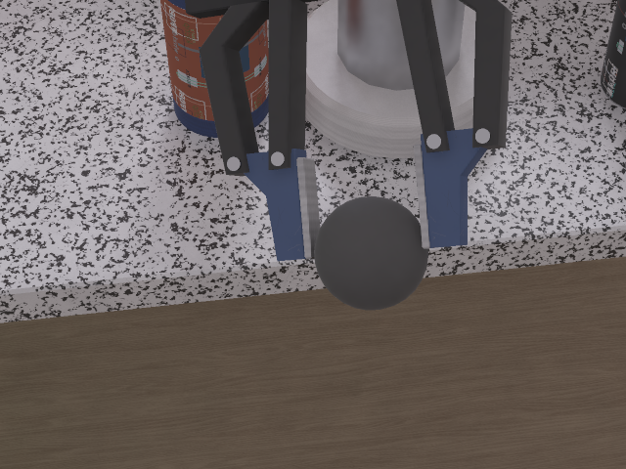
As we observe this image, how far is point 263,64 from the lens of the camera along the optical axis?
31.08 inches

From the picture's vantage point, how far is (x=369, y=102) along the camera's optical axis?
78.2cm

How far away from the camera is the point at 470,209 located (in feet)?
2.539

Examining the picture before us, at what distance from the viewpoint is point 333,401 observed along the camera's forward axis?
1.746 m

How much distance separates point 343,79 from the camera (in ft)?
2.606

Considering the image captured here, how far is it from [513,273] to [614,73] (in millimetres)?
1087

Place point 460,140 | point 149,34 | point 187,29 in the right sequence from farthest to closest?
point 149,34
point 187,29
point 460,140

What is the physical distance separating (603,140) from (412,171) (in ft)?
0.403

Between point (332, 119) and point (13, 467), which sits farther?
point (13, 467)

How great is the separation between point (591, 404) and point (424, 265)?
4.570 feet

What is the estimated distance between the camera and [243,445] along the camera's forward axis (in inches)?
67.10

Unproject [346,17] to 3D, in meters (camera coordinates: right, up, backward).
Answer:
(0.020, 0.128, -0.769)

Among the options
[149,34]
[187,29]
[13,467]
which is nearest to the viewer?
[187,29]

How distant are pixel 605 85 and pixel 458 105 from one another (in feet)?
0.358

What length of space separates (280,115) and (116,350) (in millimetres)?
1427

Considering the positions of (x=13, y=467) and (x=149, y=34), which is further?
(x=13, y=467)

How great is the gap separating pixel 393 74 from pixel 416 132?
37 millimetres

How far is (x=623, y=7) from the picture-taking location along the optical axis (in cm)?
77.5

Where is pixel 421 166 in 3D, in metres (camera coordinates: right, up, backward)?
(0.033, 0.021, -0.401)

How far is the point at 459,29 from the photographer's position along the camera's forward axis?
780mm

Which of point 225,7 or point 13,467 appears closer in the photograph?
point 225,7

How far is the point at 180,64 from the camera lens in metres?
0.775

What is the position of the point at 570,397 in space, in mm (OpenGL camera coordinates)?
(345, -218, -1747)
